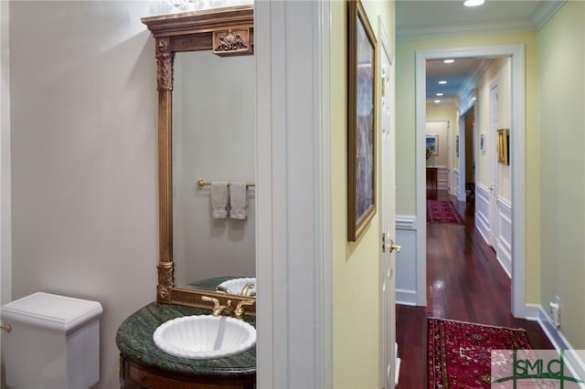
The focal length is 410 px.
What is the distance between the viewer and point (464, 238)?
6.61 metres

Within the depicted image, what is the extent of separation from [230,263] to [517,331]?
8.21 ft

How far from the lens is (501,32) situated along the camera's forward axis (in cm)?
341

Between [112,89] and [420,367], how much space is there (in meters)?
2.44

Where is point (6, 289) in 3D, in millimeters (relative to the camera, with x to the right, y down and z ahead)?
(-1479, 495, 2145)

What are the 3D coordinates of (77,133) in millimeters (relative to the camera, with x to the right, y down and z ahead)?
(-1026, -290, 1975)

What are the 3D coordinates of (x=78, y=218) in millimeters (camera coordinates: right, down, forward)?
(-1041, 118, 2012)

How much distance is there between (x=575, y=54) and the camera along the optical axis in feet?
8.10

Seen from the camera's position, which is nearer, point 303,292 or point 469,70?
point 303,292

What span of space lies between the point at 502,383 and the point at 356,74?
2.33 m

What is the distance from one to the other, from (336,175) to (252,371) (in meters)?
0.75

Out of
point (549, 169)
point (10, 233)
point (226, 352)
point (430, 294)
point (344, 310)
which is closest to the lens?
point (344, 310)

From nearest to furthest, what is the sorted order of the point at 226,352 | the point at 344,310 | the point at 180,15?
the point at 344,310, the point at 226,352, the point at 180,15

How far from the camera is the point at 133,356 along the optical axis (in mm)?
1407

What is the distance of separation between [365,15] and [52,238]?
1815 mm

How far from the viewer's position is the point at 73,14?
77.3 inches

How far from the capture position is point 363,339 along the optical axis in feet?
4.28

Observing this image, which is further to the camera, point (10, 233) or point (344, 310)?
point (10, 233)

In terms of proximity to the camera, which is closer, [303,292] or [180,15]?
[303,292]

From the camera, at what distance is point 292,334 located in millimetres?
779

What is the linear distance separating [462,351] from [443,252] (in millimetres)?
2990

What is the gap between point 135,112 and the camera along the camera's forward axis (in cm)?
188

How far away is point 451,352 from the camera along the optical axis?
2852 mm
